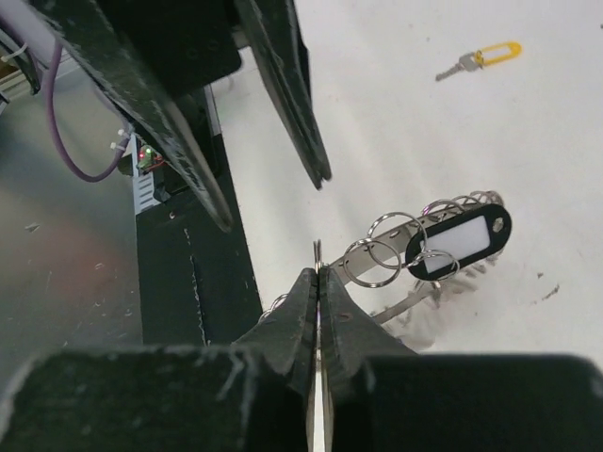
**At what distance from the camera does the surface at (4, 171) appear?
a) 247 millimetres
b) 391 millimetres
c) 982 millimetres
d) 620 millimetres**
d) 620 millimetres

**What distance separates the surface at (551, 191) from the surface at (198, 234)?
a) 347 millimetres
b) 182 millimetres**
a) 347 millimetres

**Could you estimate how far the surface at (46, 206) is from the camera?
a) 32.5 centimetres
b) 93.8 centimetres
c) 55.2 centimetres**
c) 55.2 centimetres

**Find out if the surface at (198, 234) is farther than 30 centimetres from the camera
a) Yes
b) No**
a) Yes

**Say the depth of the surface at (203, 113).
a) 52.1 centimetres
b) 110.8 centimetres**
a) 52.1 centimetres

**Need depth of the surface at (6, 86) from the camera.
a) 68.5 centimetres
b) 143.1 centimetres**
a) 68.5 centimetres

